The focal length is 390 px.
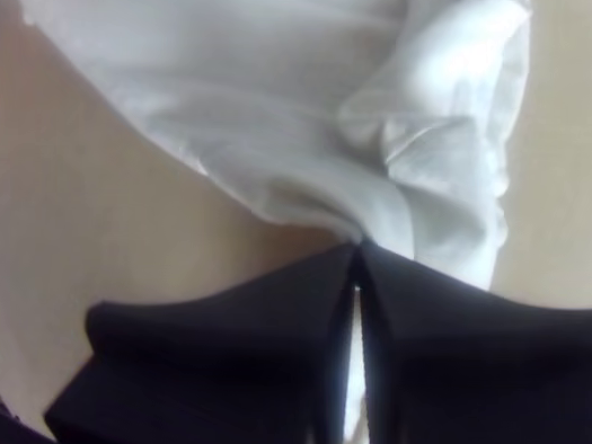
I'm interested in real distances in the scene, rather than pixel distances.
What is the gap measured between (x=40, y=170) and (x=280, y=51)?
0.205m

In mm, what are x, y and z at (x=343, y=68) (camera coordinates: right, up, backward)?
(24, 82, -194)

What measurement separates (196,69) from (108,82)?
0.074 meters

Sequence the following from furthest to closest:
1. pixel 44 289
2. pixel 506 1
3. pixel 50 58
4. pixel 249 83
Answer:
pixel 50 58, pixel 44 289, pixel 249 83, pixel 506 1

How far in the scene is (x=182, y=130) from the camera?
8.28 inches

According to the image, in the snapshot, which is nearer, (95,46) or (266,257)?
(266,257)

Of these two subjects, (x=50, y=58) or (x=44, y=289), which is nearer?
(x=44, y=289)

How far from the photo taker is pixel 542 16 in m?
0.183

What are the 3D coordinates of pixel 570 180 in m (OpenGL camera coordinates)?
(0.142, 0.016, -0.166)

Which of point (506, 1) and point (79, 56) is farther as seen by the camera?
point (79, 56)

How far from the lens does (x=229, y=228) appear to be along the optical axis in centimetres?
20.5

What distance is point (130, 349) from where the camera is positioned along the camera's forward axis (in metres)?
0.044

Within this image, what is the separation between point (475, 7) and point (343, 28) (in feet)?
0.249

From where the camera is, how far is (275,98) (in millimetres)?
200

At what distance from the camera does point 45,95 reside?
0.266 metres

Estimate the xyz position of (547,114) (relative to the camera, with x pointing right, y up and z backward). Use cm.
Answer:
(13.7, 5.5, -17.4)

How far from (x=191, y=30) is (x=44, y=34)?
19.8cm

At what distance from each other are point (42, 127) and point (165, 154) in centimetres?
14.0

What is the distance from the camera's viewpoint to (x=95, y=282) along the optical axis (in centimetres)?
22.0

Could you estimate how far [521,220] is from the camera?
17.0cm

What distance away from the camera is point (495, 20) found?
152 millimetres

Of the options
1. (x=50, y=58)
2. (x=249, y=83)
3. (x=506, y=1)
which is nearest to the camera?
(x=506, y=1)

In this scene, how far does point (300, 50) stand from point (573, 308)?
8.01 inches
